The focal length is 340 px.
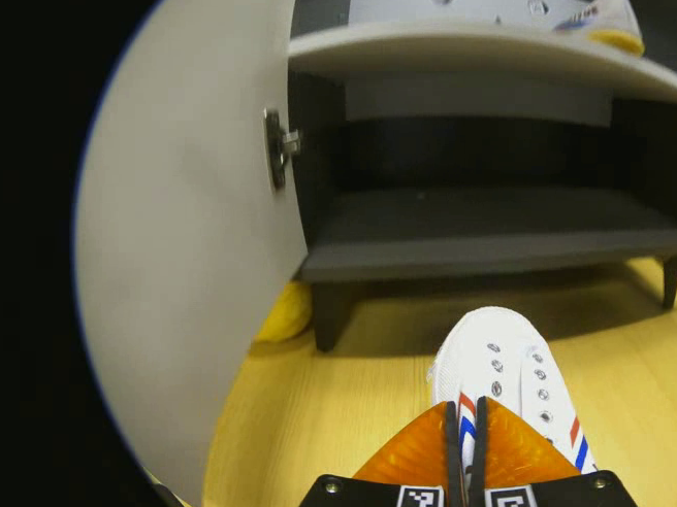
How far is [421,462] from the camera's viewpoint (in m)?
0.086

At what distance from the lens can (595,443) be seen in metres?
0.191

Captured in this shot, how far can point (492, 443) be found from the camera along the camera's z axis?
0.291 feet

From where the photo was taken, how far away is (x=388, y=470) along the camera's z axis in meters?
0.084

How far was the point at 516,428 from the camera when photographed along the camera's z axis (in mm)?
94

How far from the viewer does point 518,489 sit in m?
0.057

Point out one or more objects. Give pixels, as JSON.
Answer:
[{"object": "dark bottom shelf", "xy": [486, 233]}]

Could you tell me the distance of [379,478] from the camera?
80 mm
